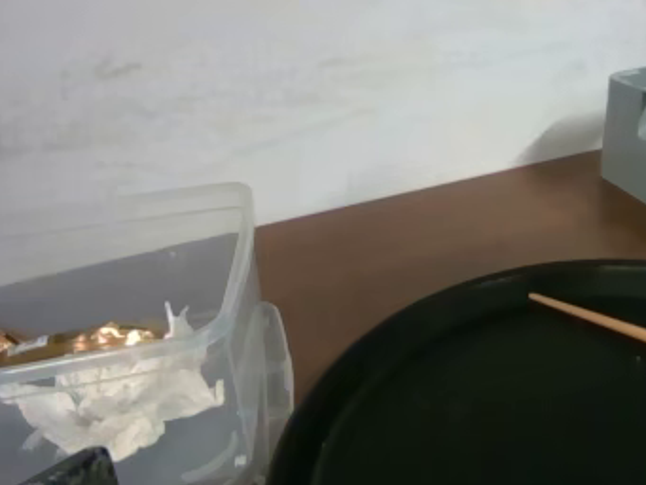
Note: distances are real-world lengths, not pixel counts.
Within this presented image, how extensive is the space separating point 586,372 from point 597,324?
52 mm

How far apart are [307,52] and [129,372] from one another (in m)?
0.38

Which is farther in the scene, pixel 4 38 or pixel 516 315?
pixel 4 38

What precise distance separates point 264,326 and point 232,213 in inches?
3.31

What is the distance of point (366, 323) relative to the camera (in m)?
0.46

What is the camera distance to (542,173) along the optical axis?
65.2cm

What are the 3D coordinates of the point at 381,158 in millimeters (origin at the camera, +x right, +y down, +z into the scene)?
(63, -87, 641)

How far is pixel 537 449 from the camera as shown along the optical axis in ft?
1.03

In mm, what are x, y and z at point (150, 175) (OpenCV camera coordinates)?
(-156, -62, 603)

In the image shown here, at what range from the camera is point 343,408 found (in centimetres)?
36.3

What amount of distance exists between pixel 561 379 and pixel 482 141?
1.175 ft

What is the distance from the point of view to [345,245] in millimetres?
576

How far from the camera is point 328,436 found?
34.7 centimetres

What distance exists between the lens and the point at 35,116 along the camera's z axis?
565 mm

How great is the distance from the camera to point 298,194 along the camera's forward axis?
638 millimetres

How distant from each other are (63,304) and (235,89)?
0.24 meters

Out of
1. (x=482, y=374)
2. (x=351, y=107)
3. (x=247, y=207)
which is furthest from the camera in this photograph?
(x=351, y=107)

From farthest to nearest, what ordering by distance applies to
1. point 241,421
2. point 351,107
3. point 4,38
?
point 351,107, point 4,38, point 241,421

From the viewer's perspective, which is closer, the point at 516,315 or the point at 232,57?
the point at 516,315

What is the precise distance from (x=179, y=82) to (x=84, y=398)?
35.0 centimetres

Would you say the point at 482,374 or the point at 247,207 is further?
the point at 247,207

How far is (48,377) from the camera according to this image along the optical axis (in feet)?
0.95

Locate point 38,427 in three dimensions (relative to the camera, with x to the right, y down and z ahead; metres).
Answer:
(-0.130, 0.086, 0.306)
